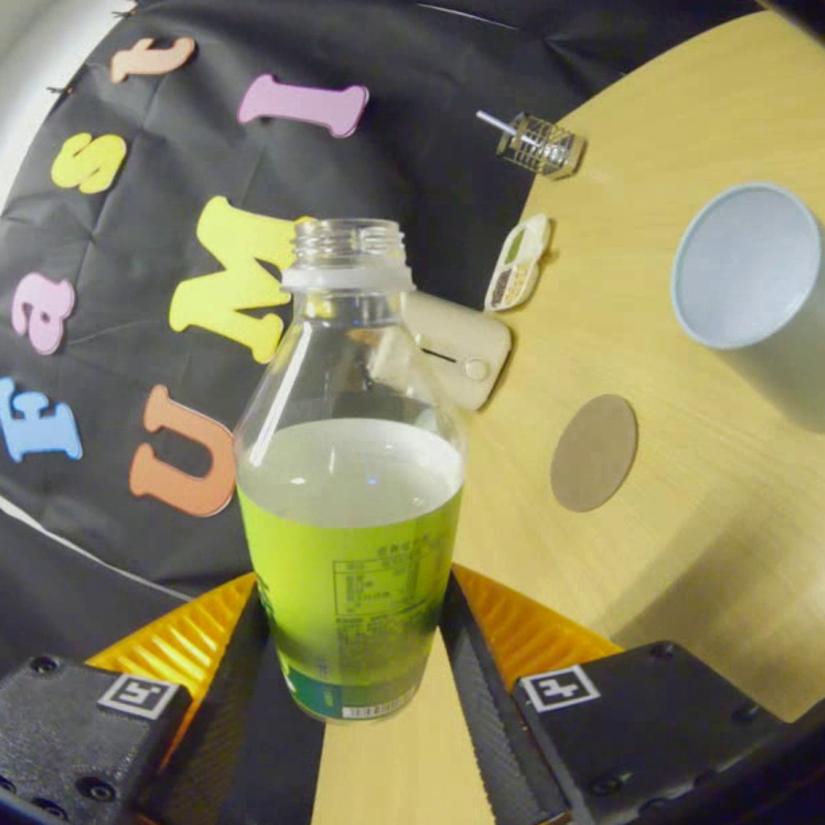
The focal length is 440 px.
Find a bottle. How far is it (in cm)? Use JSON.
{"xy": [346, 432], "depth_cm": 9.6}
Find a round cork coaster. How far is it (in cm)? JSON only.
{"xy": [596, 443], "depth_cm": 29.9}
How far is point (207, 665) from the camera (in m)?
0.080
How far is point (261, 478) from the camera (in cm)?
9.9
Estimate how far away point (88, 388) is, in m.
0.903
